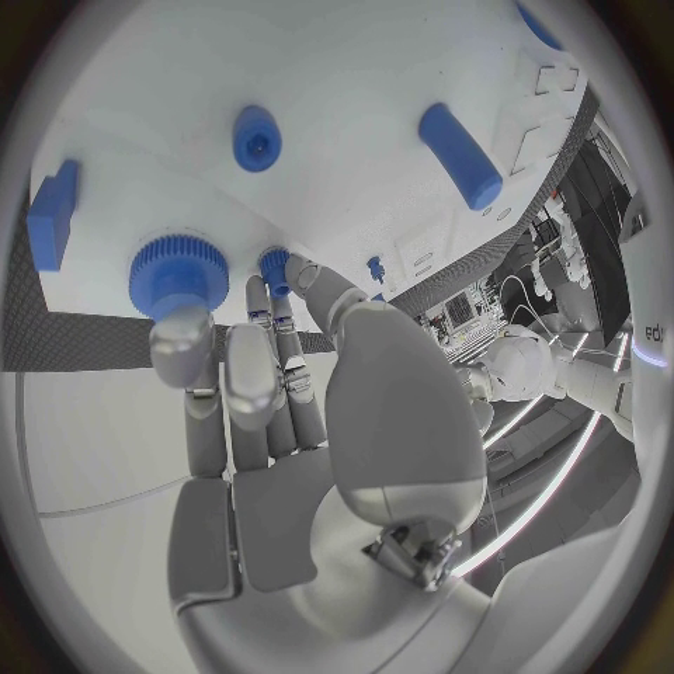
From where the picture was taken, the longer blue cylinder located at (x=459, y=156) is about 0.05 m away.
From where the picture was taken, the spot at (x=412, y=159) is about 0.08 m away.
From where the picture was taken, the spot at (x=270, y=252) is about 0.11 m away.
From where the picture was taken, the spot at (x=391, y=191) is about 0.10 m away.
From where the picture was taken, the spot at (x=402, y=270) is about 0.22 m away.
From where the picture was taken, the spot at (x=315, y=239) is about 0.11 m away.
